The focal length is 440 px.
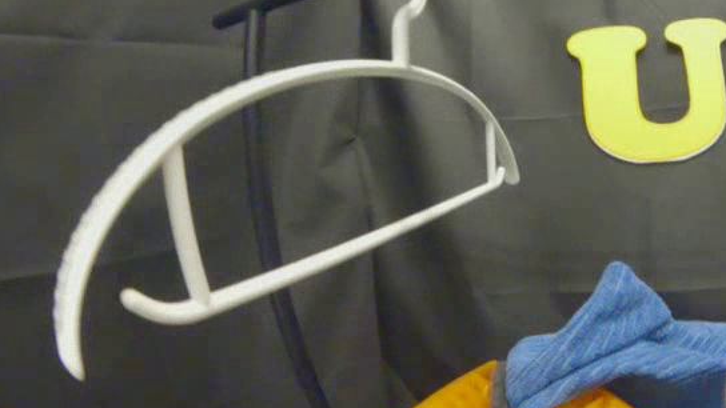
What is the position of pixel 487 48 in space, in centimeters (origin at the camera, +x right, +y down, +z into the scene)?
(25.3, -37.5, 82.1)

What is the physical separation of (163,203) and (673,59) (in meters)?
0.987

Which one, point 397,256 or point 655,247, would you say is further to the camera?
point 397,256

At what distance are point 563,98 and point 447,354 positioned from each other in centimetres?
67.1

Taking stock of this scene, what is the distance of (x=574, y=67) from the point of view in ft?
2.325

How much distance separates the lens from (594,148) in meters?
0.685

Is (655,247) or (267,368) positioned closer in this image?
(655,247)

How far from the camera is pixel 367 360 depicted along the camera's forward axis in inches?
38.49

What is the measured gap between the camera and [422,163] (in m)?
0.903

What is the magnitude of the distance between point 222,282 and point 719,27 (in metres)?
1.101

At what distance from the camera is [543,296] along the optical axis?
29.36 inches

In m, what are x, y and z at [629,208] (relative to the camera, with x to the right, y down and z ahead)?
(0.460, 0.022, 0.643)

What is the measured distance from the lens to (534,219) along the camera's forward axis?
75.5 cm

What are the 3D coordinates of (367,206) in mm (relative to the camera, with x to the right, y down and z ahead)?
(10, 6, 999)

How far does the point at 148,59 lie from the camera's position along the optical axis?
0.672m

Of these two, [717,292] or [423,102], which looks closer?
[717,292]

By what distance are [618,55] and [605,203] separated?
332 millimetres

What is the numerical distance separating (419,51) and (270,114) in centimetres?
37.7

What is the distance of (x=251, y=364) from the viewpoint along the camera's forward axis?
813mm

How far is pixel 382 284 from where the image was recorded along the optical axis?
38.38 inches

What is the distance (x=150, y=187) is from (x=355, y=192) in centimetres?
46.7
